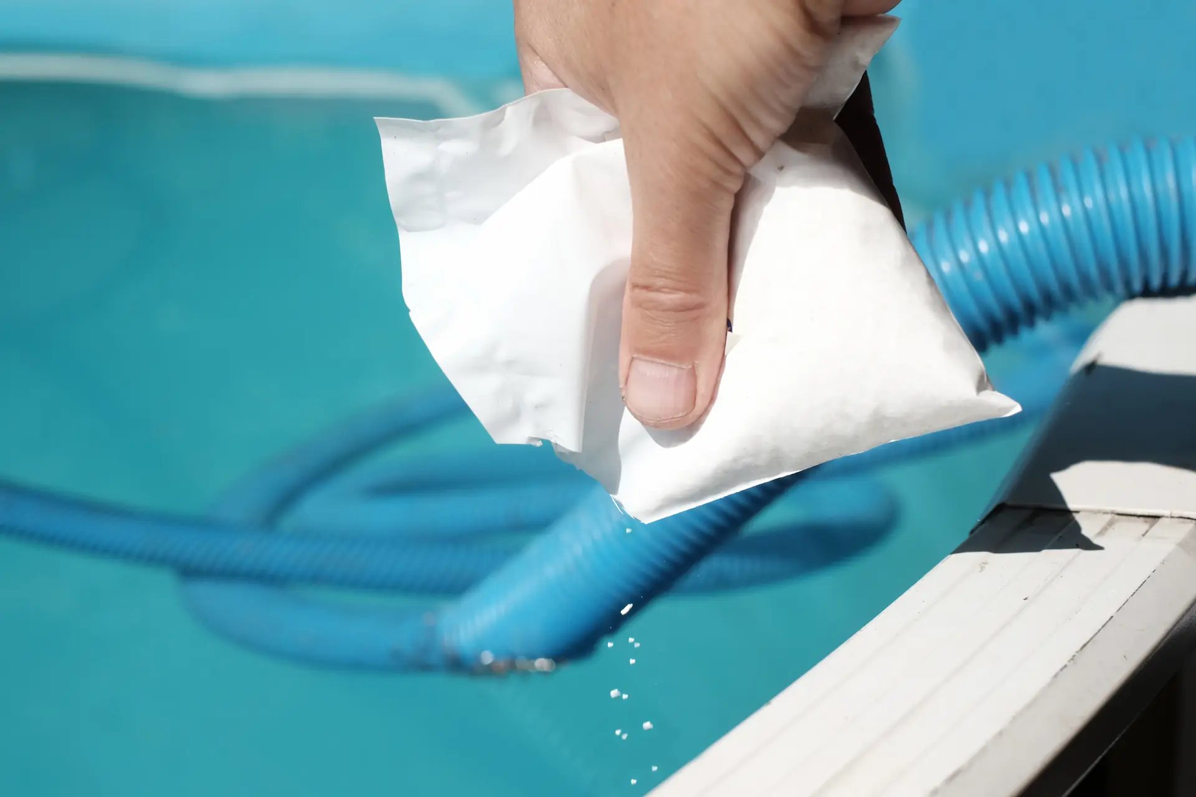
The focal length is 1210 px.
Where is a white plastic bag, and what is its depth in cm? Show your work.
Location: (569, 266)
Opposite edges: (402, 233), (1015, 405)
Size in pixels = sqrt((1015 - 402)^2 + (405 - 233)^2) = 637 px
True size ≈ 14.5 cm
Depth = focal length * true size / size in pixels = 1210 * 14.5 / 637 = 27.5 cm
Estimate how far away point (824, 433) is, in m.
0.257
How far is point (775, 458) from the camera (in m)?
0.266
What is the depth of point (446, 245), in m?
0.295
